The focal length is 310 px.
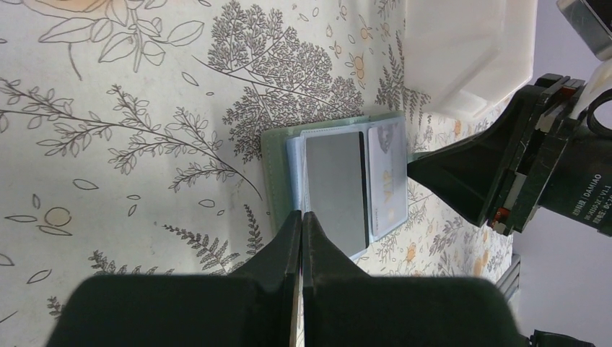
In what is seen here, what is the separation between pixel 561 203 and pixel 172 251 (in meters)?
0.22

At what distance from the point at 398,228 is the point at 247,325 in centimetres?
27.6

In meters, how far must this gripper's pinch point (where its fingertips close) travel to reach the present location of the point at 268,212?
0.04

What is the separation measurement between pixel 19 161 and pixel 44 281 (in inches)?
1.70

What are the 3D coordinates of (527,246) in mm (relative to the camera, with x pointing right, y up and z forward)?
(494, -157, 691)

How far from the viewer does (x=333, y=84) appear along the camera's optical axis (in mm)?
213

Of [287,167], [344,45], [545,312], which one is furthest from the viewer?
[545,312]

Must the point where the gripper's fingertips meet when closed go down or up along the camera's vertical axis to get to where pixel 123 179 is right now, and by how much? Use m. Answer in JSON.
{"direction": "up", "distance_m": 0.018}

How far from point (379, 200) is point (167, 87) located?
0.559ft

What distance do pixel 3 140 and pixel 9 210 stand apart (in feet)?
0.08

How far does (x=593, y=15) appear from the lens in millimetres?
154

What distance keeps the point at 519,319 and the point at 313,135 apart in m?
0.81

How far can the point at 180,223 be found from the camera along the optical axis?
5.68 inches

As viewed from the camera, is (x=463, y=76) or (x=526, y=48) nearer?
(x=463, y=76)

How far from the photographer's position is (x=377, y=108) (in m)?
0.25

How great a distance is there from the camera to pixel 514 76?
0.987ft

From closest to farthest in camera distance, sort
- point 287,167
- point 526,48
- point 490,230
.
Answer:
point 287,167
point 526,48
point 490,230

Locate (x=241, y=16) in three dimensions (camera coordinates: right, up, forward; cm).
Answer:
(-3.4, 8.2, 15.9)

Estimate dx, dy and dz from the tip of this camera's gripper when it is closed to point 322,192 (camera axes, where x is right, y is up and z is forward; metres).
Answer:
(0.012, 0.009, 0.048)

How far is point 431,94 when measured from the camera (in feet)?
0.86

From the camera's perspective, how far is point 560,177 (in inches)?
7.17

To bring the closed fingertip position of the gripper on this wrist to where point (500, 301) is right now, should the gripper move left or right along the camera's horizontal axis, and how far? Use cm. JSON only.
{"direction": "right", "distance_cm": 2.3}

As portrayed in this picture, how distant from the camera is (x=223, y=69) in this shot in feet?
0.50

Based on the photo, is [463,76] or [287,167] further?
[463,76]

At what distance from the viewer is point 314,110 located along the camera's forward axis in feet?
0.66

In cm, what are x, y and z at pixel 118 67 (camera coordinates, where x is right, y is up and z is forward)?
(-7.5, 4.3, 12.2)

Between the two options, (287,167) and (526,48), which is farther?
(526,48)
